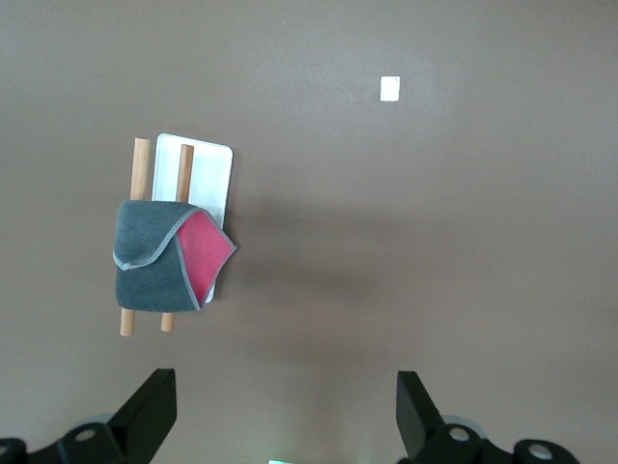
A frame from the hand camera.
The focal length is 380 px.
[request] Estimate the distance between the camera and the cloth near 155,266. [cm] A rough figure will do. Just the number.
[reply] 43
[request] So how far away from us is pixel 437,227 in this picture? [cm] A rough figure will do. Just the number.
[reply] 54
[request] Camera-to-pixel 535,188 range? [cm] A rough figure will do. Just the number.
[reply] 52
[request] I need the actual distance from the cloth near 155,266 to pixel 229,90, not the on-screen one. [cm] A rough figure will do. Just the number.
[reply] 25
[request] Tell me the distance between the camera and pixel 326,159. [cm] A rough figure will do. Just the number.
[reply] 52
